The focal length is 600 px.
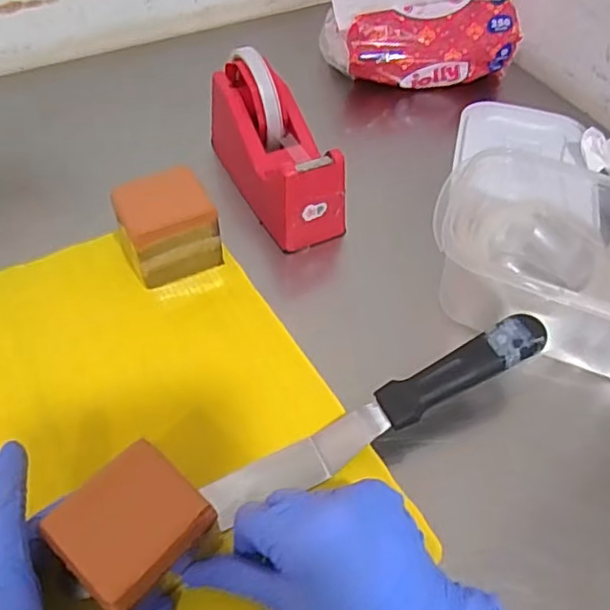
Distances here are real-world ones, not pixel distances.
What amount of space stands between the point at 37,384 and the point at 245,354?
13.3 centimetres

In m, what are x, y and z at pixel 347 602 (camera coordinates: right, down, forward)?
(0.019, 0.132, 0.273)

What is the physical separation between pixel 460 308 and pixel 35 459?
0.299 meters

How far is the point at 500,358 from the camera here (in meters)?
0.375

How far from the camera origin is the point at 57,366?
1.346 ft

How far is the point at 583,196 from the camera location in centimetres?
52.7

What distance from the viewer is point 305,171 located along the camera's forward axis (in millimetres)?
438

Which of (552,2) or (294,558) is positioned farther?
(552,2)

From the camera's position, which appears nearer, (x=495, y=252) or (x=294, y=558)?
(x=294, y=558)

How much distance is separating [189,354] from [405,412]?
154 millimetres

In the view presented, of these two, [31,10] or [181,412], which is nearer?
[181,412]

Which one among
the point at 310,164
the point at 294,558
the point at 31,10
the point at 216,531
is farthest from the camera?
the point at 31,10

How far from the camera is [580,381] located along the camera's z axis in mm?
430

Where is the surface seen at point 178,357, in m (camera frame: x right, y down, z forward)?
(-0.086, 0.036, 0.419)

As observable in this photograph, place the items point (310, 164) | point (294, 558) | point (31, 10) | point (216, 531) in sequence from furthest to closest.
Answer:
point (31, 10), point (310, 164), point (216, 531), point (294, 558)

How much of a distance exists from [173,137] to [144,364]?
1.425 feet

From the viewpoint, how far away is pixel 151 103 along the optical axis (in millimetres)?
737

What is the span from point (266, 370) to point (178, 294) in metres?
0.092

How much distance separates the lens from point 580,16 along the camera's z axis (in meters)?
0.591

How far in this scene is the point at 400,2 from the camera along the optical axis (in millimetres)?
575

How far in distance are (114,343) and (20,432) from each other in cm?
7.8

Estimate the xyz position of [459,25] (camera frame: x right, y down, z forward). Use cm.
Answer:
(15.7, -28.4, 59.0)

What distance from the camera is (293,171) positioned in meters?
0.434
